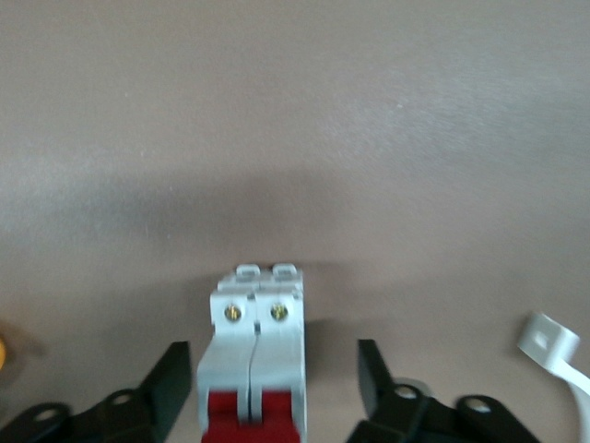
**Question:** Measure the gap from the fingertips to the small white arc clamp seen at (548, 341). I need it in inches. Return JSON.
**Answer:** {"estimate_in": 5.0}

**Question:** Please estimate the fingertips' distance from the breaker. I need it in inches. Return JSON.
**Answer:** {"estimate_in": 1.9}

